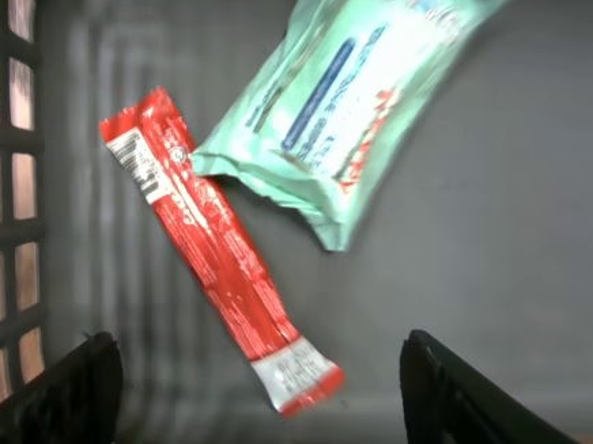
If this shot were displayed mirrored, like a selfie preview, is the mint-green wipes pack on the left or right of the red sachet at (146, 133)?
Left.
To slide the mint-green wipes pack toward the red sachet at (146, 133), which way do I push it, left or right, from the camera's view?
Left.
In pixel coordinates where y counts downward from the top row, which of the red sachet at (146, 133) or the mint-green wipes pack has the larger y value?
The red sachet.
